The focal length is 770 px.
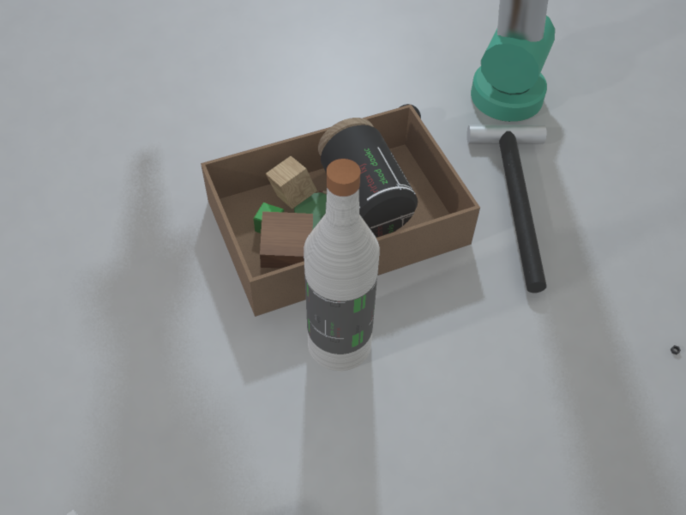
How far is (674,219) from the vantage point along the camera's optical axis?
1041 millimetres

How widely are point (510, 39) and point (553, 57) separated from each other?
0.214 meters

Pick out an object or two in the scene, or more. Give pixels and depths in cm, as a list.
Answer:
- jar (377,173): 93.1 cm
- block (284,239): 93.2 cm
- cube (291,182): 98.3 cm
- bottle (340,275): 74.4 cm

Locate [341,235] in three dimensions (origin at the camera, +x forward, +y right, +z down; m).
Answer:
(0.722, -0.001, -0.021)

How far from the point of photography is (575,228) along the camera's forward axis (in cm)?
102.9

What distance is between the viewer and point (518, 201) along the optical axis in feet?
3.360

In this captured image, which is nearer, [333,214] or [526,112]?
[333,214]

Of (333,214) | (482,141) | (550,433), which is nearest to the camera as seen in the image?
(333,214)

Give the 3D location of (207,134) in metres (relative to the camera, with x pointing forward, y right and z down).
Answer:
(1.124, -0.199, -0.180)

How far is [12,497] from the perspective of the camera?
2.637 ft

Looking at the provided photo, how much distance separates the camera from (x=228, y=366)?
0.898 m

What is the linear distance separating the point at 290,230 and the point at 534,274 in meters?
0.308

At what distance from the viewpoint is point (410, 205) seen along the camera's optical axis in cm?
94.7

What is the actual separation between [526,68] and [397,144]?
208 mm

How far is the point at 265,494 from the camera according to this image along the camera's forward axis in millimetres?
809

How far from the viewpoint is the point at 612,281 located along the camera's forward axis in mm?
979

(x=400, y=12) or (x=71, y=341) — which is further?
(x=400, y=12)

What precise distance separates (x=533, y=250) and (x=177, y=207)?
0.475 metres
